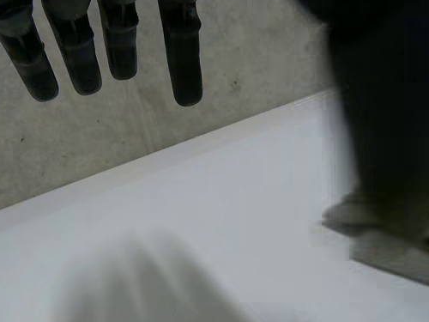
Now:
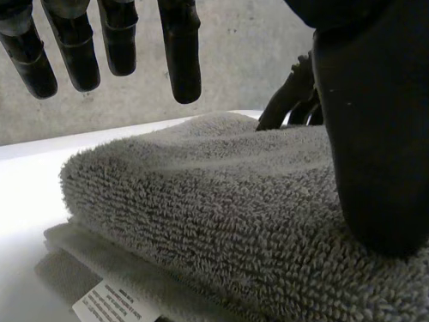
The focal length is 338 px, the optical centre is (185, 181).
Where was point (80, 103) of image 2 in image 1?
[228, 93]
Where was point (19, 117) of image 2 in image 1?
[179, 116]
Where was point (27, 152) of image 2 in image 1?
[198, 148]
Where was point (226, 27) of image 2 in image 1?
out of view
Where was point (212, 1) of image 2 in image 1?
out of view
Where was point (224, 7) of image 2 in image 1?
out of view
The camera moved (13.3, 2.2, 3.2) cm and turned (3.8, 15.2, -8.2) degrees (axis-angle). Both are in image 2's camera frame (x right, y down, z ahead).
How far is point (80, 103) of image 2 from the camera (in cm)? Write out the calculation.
Match in image 1: (228, 93)
Lens distortion: small
Corrected for the turn = (228, 93) rotated by (-3.8, -15.2, 8.2) degrees = (148, 117)
Parallax in x = 148 - 80 = 68 px
Pixels from centre = 148 - 185 = -37 px
Depth = (focal length × move right - pixels from centre × move ahead) / parallax = (338 × 13.3 - (-37) × 3.2) / 68 = (4495.4 - (-118.4)) / 68 = 4613.8 / 68 = 67.9 cm
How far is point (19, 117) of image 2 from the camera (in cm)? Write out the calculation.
Match in image 1: (179, 116)
Lens distortion: small
Corrected for the turn = (179, 116) rotated by (-3.8, -15.2, 8.2) degrees = (96, 130)
Parallax in x = 96 - 19 = 77 px
Pixels from centre = 96 - 185 = -89 px
Depth = (focal length × move right - pixels from centre × move ahead) / parallax = (338 × 13.3 - (-89) × 3.2) / 77 = (4495.4 - (-284.8)) / 77 = 4780.2 / 77 = 62.1 cm
